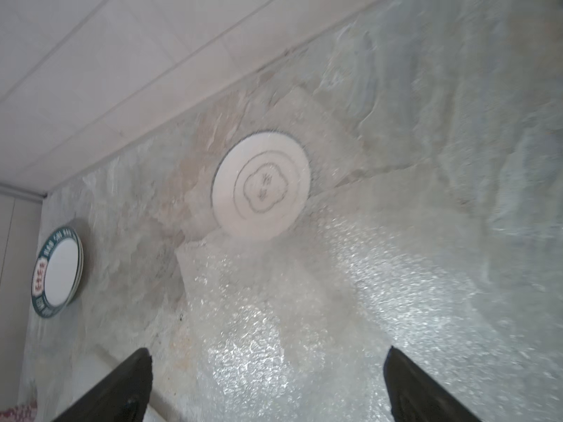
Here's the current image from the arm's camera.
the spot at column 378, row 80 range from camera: 35.7 centimetres.
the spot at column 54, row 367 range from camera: 49.1 centimetres.
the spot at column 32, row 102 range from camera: 43.2 centimetres.
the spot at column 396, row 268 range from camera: 29.3 centimetres.
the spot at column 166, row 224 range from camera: 45.6 centimetres.
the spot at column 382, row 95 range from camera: 35.0 centimetres.
